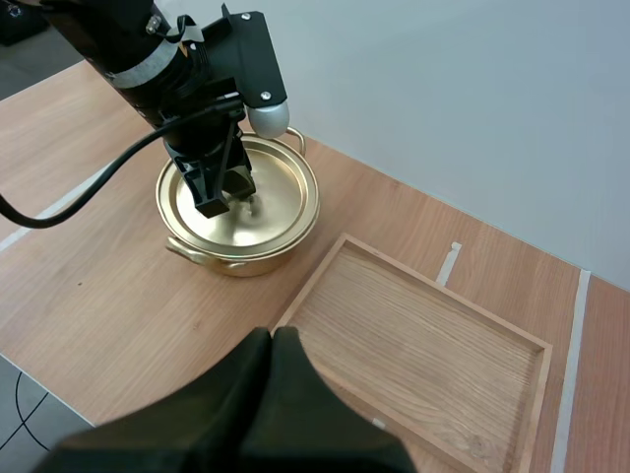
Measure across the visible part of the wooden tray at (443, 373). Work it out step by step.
Real size ≈ 25.9 cm
Edge pixels: (294, 302), (535, 434)
Size in pixels = √((535 − 294)² + (434 − 302)²) = 275 px
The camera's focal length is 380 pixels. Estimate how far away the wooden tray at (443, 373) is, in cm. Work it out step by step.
Distance = focal length × real size ÷ size in pixels = 380 × 25.9 ÷ 275 = 35.8 cm
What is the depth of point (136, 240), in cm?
44.7
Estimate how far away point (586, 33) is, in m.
0.327
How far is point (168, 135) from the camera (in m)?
0.276
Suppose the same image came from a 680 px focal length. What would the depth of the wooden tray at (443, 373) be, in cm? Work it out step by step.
Distance = focal length × real size ÷ size in pixels = 680 × 25.9 ÷ 275 = 64.0 cm
